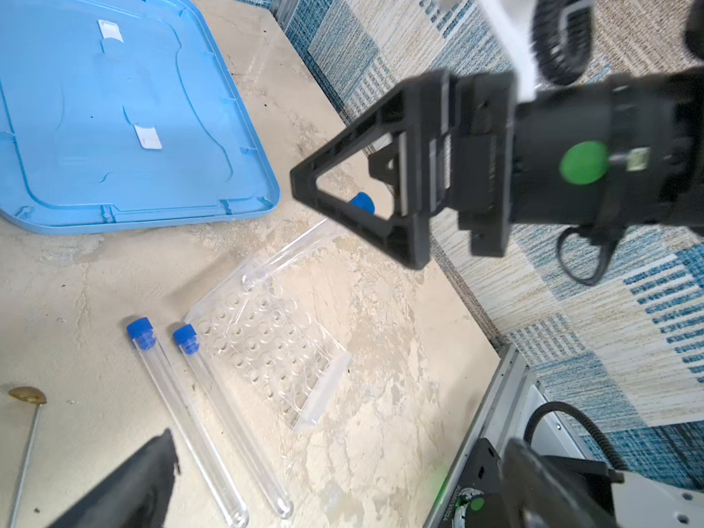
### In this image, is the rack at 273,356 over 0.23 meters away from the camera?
Yes

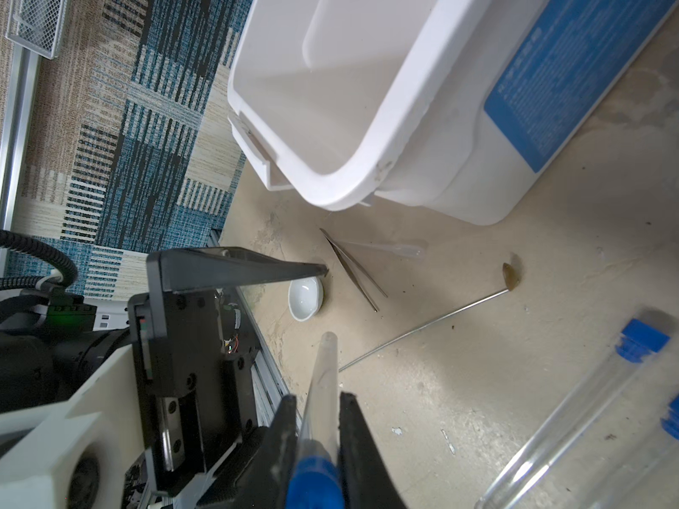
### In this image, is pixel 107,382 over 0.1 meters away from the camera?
Yes

